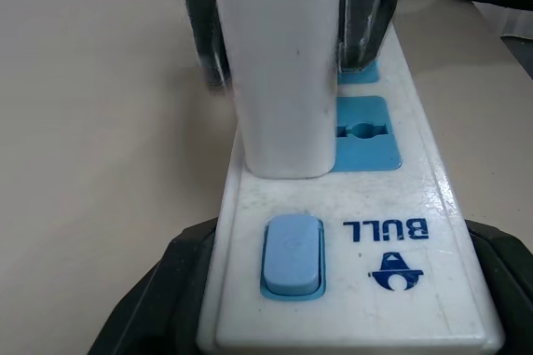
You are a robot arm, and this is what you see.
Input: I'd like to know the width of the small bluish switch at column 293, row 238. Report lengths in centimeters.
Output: 1.1 cm wide.
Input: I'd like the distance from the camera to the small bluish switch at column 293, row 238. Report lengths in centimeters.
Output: 7.7 cm, roughly.
